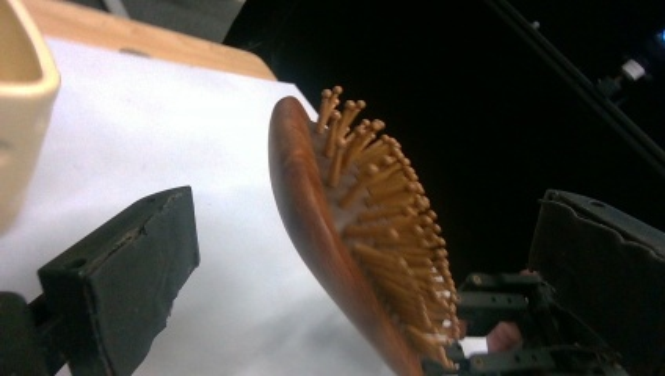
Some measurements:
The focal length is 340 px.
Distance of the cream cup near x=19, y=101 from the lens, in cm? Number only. 12.7
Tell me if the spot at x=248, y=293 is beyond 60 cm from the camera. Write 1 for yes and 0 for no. 0
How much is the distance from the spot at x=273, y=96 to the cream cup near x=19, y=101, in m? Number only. 0.393
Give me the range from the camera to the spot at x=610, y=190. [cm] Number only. 89.1
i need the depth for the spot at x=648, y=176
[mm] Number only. 842
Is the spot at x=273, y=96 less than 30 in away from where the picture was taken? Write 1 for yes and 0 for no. 1
